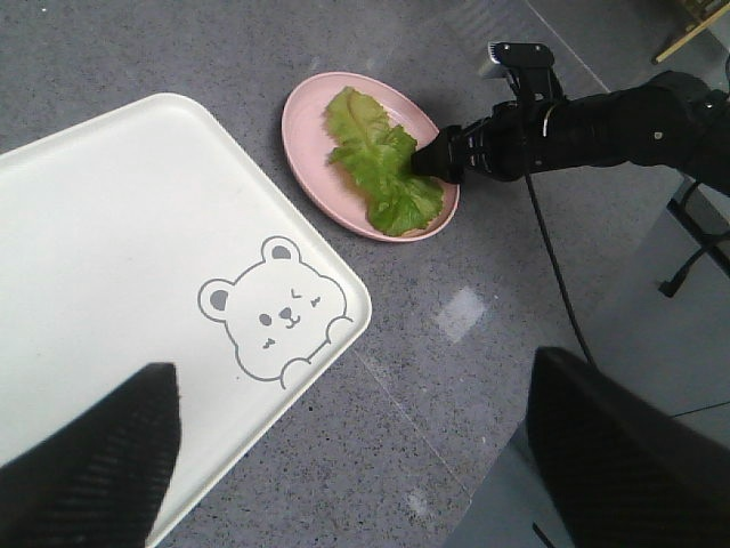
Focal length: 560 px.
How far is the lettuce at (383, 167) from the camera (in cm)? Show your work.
Real span: about 16.3 cm
Edge pixels: (336, 96), (423, 227)
Span in the image = sqrt((423 - 336)^2 + (227 - 96)^2) = 157 px
Distance from the camera = focal length * real span / span in the image = 560 * 16.3 / 157 = 58.1 cm
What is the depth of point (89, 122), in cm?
43.9
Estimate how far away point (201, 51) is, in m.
0.546
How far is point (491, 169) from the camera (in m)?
0.525
